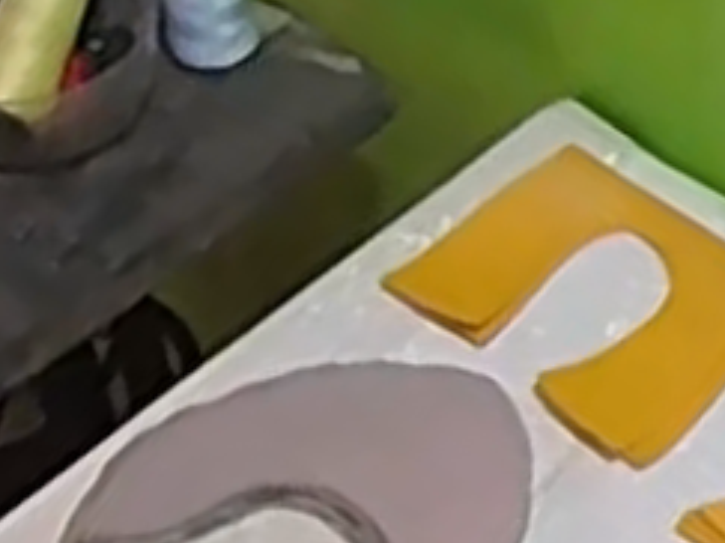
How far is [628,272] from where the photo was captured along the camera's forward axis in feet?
2.937

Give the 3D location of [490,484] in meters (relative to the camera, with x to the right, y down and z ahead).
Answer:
(0.052, 0.088, 0.826)

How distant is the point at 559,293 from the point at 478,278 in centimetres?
3.8

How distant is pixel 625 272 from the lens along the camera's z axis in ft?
2.937

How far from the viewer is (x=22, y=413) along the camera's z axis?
1.319 m

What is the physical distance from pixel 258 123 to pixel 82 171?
0.288ft

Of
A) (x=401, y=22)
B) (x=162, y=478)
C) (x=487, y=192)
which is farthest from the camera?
(x=401, y=22)

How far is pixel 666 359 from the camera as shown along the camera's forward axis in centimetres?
86.3

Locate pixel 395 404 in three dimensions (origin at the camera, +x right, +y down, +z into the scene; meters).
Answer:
(0.014, 0.056, 0.855)

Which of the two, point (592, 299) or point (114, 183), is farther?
point (114, 183)

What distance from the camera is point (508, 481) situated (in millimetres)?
827

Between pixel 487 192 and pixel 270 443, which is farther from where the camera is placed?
pixel 487 192

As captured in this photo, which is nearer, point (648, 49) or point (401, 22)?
point (648, 49)

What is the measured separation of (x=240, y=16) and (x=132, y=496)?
301 mm

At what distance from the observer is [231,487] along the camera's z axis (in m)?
0.825

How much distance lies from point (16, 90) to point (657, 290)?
1.035 ft

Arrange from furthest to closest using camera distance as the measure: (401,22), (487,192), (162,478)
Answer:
(401,22)
(487,192)
(162,478)

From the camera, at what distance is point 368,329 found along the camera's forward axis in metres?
0.886

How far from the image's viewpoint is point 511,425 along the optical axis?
84.5 cm

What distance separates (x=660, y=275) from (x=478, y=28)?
197mm

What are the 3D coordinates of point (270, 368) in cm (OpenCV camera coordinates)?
(-3.9, 4.1, 86.7)

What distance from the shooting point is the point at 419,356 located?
86.6 cm

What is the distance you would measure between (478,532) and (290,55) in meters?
0.325
